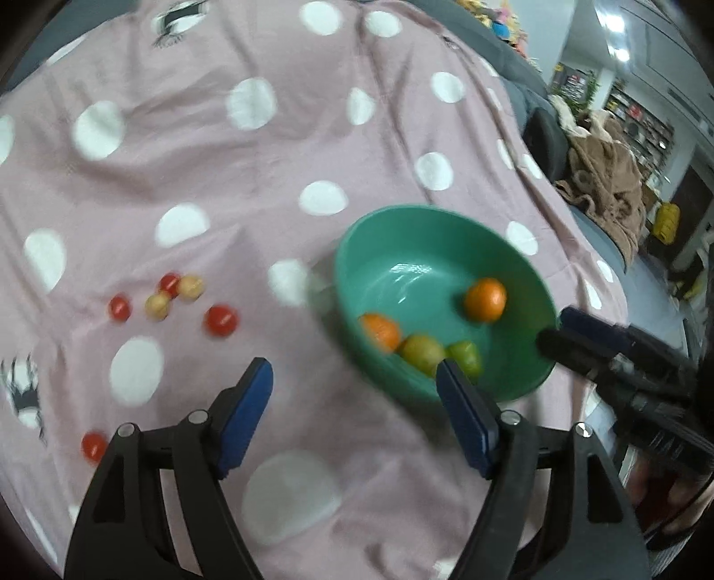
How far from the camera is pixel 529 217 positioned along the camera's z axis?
1.409 feet

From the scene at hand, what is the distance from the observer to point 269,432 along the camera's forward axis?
177 mm

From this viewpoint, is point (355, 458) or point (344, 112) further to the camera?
point (344, 112)

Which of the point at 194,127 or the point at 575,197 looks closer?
the point at 194,127

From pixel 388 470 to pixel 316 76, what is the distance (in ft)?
1.492

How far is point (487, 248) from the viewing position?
0.277m

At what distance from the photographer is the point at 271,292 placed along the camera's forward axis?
0.765ft

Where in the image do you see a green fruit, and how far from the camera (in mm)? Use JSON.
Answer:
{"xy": [467, 357], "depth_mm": 218}

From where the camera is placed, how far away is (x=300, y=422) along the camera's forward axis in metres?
0.182

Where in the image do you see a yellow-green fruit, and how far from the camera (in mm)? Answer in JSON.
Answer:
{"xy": [422, 353], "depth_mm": 213}

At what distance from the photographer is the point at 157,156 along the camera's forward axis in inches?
8.85

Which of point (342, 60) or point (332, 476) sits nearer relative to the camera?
point (332, 476)

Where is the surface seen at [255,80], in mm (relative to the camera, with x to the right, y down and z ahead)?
(-128, -264, 248)

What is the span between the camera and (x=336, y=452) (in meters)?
0.159

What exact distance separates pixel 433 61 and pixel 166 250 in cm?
54.0

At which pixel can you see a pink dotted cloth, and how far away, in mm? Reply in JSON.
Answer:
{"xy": [268, 156], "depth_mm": 331}

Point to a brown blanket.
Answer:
(612, 179)

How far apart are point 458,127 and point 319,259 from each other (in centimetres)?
36.4

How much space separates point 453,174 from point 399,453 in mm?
429

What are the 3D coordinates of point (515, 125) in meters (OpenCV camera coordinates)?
(0.417, -0.439, 0.533)

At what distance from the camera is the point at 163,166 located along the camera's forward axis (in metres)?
0.237

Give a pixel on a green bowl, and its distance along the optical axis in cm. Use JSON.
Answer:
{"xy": [402, 211], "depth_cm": 26.1}
